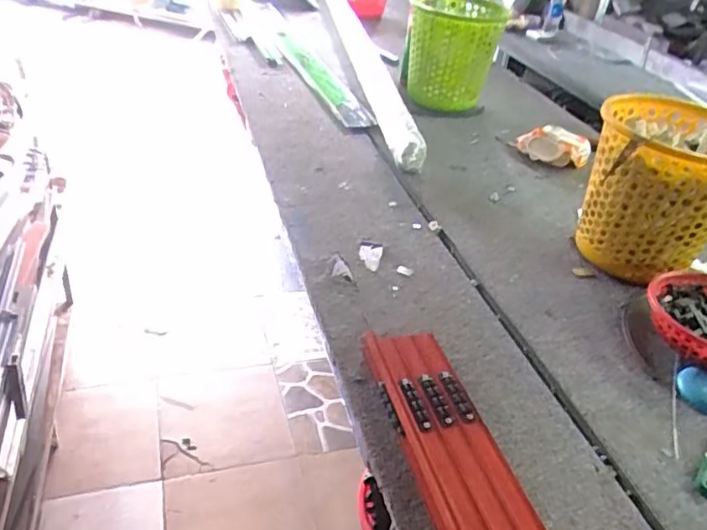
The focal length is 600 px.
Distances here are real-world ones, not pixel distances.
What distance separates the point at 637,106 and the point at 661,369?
0.457 meters

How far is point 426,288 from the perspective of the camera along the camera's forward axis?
92.6 centimetres

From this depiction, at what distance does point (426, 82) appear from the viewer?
1563 millimetres

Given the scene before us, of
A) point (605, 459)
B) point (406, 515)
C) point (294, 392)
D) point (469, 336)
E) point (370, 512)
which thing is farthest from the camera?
point (294, 392)

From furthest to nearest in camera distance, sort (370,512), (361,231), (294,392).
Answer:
(294,392)
(361,231)
(370,512)

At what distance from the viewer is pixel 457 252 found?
3.313 ft

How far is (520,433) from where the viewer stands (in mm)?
710

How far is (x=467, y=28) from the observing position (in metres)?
1.591

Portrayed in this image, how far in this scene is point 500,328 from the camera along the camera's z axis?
2.845ft

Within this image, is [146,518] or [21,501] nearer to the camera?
[21,501]

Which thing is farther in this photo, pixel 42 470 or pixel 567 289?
pixel 42 470

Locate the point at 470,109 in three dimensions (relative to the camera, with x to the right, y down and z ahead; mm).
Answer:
(308, -410, 1585)

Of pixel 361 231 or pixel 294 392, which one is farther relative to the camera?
pixel 294 392

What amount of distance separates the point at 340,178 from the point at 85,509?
1.128 m

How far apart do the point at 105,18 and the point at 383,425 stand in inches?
94.07

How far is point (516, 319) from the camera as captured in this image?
88.4 cm

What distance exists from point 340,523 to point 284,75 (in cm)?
119.5

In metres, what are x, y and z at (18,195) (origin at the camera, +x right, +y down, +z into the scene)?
(-0.893, -0.184, 1.572)

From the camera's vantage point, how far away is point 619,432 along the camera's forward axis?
723 mm

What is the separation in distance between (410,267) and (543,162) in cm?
59.1

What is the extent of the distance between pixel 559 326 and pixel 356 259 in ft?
1.078

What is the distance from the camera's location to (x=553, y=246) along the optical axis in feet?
3.544

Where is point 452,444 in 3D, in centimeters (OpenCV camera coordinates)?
(11.1, 20.0, 67.1)
